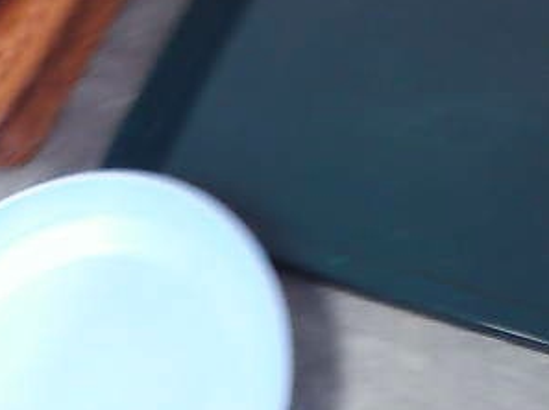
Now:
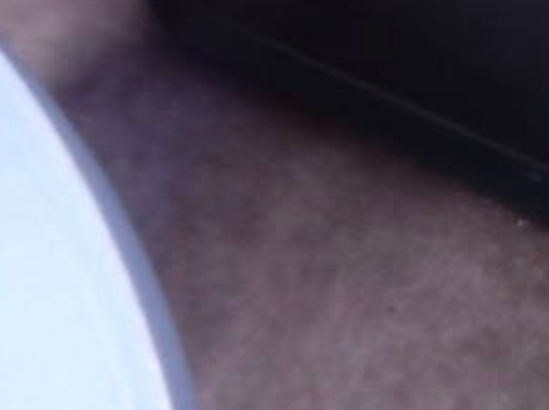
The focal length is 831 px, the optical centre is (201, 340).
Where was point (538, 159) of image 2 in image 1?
[344, 253]
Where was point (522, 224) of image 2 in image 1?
[339, 292]
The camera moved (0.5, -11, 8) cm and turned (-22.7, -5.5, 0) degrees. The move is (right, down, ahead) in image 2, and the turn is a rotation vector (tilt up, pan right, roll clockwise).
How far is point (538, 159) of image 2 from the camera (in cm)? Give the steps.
Match in image 1: (344, 253)
Lens distortion: small
Corrected for the turn = (344, 253) rotated by (22.7, 5.5, 0) degrees = (454, -122)
Disparity in y = -122 - 159 = -281 px
Pixels from centre = -122 - 340 = -462 px
Depth = (focal length * move down - pixels from centre * move ahead) / disparity = (831 * (-11) - (-462) * 8) / (-281) = (-9141 - (-3696)) / (-281) = -5445 / (-281) = 19.4 cm
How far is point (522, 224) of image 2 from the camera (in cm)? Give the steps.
Match in image 1: (339, 292)
Lens distortion: small
Corrected for the turn = (339, 292) rotated by (22.7, 5.5, 0) degrees = (444, -71)
Disparity in y = -71 - 224 = -295 px
Pixels from centre = -71 - 340 = -411 px
Depth = (focal length * move down - pixels from centre * move ahead) / disparity = (831 * (-11) - (-411) * 8) / (-295) = (-9141 - (-3288)) / (-295) = -5853 / (-295) = 19.8 cm
